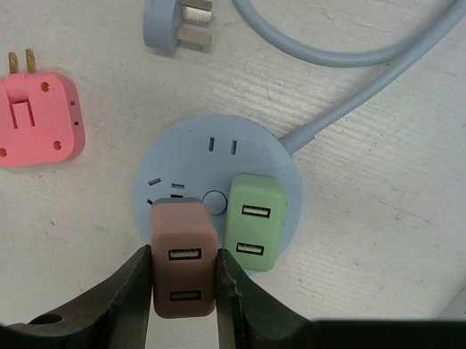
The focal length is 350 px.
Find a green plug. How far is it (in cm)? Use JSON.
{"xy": [255, 221], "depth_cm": 15.9}
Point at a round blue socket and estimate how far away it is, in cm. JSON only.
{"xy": [182, 155], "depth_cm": 20.1}
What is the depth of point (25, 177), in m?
0.25
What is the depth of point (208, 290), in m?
0.14
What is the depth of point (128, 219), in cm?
24.6
